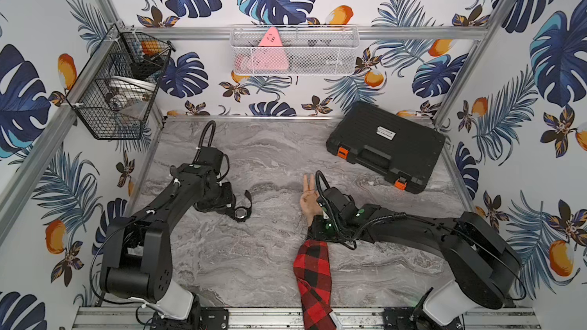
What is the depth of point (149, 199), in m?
1.01
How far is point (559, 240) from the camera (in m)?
0.70
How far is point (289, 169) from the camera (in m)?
1.08
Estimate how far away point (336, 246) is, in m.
0.90
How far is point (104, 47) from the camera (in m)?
0.88
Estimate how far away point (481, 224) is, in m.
0.49
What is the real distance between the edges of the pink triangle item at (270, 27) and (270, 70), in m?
0.13
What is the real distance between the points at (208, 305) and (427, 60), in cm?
107.9
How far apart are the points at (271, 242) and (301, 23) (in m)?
0.70
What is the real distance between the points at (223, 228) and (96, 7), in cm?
76.8
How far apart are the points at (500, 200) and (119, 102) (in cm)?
119.8
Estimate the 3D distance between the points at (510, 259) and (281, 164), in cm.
73.5
